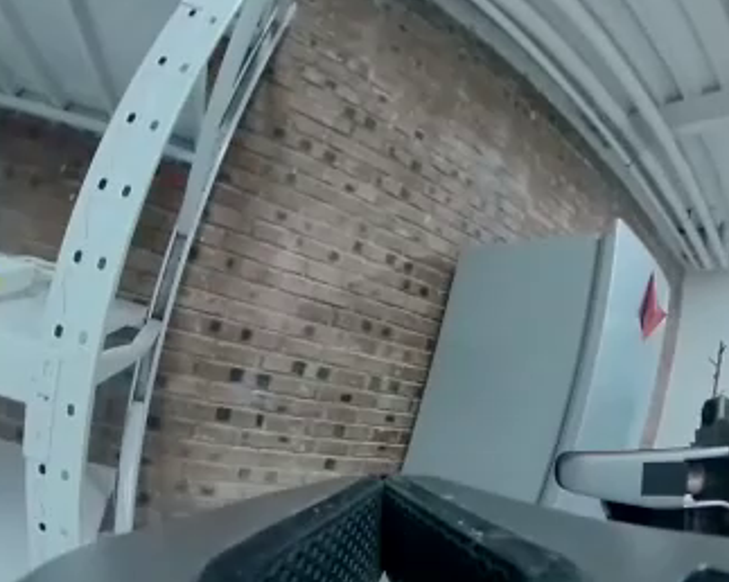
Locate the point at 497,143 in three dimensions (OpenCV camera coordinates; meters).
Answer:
(0.569, -0.645, 1.360)

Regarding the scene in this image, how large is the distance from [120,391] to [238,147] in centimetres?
73.3

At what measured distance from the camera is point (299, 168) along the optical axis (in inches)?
38.66

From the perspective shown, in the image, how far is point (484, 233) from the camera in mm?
1321

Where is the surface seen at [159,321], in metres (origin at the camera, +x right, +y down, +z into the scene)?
(-0.478, 0.066, 0.723)

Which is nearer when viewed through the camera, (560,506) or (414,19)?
(560,506)

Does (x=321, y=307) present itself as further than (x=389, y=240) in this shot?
No

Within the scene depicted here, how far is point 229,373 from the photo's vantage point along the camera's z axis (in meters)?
0.90

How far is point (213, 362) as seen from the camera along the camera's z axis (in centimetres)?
87.8

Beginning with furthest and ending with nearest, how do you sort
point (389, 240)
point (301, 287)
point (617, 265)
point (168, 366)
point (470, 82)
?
1. point (470, 82)
2. point (389, 240)
3. point (301, 287)
4. point (168, 366)
5. point (617, 265)

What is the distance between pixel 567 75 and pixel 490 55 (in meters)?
0.37

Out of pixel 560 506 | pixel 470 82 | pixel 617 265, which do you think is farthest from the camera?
pixel 470 82

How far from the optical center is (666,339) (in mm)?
2447

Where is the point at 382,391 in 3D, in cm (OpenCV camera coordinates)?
(6.1, 34.0, 111.7)

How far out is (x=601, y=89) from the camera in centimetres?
132.4

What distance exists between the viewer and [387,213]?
1.12 m

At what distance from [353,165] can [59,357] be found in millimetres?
982

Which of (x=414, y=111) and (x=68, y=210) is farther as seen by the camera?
(x=414, y=111)

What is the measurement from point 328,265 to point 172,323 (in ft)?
1.55

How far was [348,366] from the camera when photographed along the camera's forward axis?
1061 millimetres

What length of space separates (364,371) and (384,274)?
1.071 ft

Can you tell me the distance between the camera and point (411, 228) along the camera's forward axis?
116.2 cm

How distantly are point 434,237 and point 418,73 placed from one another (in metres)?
0.64
